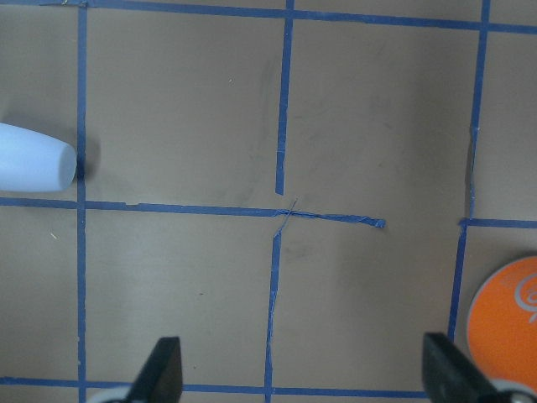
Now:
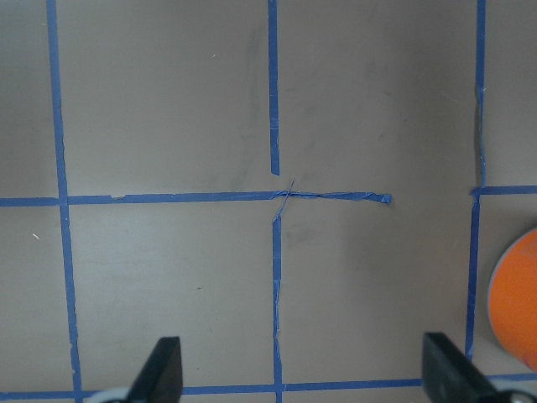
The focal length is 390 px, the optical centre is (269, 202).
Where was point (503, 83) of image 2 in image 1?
[496, 124]
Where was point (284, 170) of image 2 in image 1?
[288, 190]
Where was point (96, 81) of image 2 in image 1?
[119, 97]
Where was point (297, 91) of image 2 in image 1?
[304, 119]
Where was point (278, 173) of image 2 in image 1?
[281, 193]
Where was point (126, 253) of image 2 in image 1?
[135, 256]
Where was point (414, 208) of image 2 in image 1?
[405, 234]
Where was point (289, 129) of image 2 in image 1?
[294, 153]
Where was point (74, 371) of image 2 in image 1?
[79, 362]
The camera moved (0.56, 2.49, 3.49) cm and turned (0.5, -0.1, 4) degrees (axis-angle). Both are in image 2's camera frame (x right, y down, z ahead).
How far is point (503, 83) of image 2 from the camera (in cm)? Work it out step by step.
Match in image 1: (496, 124)
Lens distortion: small
With the camera's turn undone = (496, 124) rotated by (-0.5, 0.1, -4) degrees = (491, 112)
Shift in y = 112 - 83 = 29 px
Pixels from centre = 112 - 202 = -90 px
Depth = (focal length × move down - pixels from centre × move ahead) / shift = (390 × 2.49 - (-90) × 3.49) / 29 = (971.1 - (-314.1)) / 29 = 1285.2 / 29 = 44.3 cm
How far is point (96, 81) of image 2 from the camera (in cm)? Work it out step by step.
Match in image 1: (119, 97)
Lens distortion: small
With the camera's turn undone = (119, 97) rotated by (-0.5, 0.1, -4) degrees = (113, 111)
Shift in y = 111 - 81 = 30 px
Pixels from centre = 111 - 202 = -91 px
Depth = (focal length × move down - pixels from centre × move ahead) / shift = (390 × 2.49 - (-91) × 3.49) / 30 = (971.1 - (-317.59)) / 30 = 1288.69 / 30 = 43.0 cm
